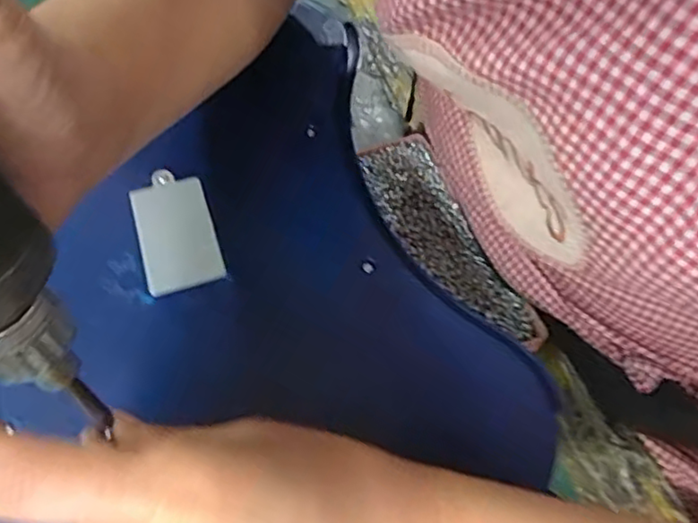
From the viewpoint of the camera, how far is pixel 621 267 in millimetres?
216

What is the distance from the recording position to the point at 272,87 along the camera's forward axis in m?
0.35

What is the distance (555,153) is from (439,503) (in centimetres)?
11.8

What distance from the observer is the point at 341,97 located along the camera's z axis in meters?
0.34

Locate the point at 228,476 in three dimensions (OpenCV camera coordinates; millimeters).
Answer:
(-28, 50, 147)

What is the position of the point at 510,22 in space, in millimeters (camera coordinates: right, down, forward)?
(52, -78, 205)

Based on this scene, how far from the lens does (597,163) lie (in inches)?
7.72

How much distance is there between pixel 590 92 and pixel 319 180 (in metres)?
0.15

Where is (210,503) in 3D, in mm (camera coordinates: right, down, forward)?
(-31, 54, 142)

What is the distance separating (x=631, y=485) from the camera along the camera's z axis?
1.010 feet

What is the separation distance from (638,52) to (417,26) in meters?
0.09

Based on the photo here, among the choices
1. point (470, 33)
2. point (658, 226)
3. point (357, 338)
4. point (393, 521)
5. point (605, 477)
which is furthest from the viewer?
point (605, 477)

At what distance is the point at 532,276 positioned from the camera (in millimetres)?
321

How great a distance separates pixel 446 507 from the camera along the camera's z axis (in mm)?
175

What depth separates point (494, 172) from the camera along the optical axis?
0.967 feet

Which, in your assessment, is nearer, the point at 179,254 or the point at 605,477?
the point at 179,254

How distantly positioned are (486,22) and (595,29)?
4.4cm

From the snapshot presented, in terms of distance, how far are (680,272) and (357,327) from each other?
0.13 m

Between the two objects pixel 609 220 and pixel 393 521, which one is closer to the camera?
pixel 393 521

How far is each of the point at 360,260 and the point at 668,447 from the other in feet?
0.59

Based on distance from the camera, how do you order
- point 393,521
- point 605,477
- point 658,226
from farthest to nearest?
1. point 605,477
2. point 658,226
3. point 393,521

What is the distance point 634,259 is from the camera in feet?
0.68

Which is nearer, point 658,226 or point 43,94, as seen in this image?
point 43,94
